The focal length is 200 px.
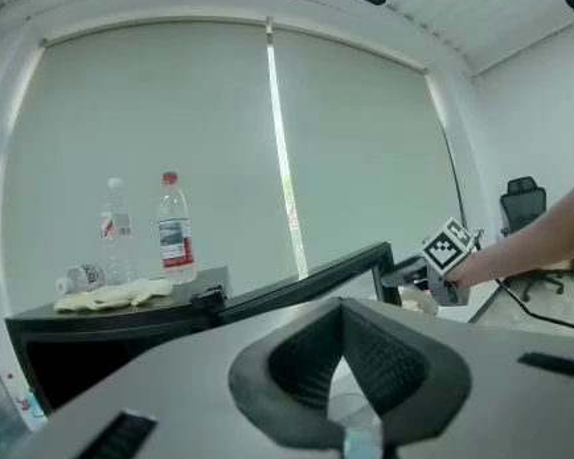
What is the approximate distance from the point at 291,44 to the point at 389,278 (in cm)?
158.0

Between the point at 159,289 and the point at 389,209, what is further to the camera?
the point at 389,209

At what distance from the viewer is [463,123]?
127.9cm

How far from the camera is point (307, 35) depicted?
3.642 ft

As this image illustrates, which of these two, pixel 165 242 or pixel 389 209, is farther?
pixel 389 209

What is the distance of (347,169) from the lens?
3.734ft

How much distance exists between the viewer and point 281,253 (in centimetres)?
102.8

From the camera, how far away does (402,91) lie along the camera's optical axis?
1.326 metres

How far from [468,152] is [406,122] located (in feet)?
2.512

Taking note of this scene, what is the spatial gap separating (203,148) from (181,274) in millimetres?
757

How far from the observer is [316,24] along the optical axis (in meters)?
1.049

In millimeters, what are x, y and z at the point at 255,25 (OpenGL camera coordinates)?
(-311, 1400, -1018)

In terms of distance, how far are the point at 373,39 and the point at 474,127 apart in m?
1.413

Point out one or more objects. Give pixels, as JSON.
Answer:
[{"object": "cream cloth", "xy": [115, 294]}]

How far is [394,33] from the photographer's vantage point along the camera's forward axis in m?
1.126

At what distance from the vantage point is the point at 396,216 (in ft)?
4.012

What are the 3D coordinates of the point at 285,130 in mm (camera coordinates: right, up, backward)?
(-29, 553, -1052)

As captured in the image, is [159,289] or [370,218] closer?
[159,289]
